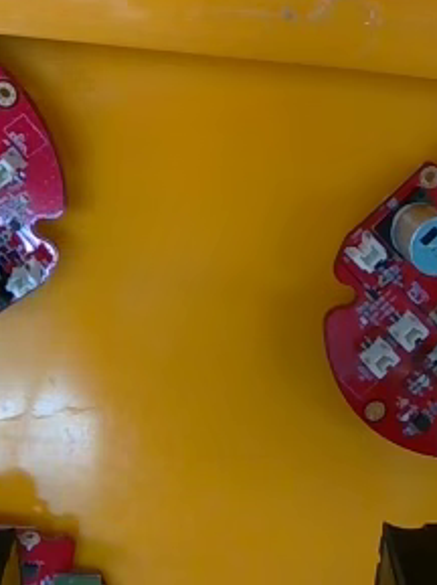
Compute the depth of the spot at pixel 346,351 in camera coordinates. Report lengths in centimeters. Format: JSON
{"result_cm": 22.6}

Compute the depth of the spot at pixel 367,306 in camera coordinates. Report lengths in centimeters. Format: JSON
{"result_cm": 22.2}

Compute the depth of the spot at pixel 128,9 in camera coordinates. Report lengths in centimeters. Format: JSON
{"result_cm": 13.3}

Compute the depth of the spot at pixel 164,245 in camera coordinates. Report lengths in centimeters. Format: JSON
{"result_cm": 22.5}

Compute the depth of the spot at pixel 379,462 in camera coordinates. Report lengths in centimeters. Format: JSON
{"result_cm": 26.3}

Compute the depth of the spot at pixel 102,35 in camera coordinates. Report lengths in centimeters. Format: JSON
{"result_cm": 13.5}

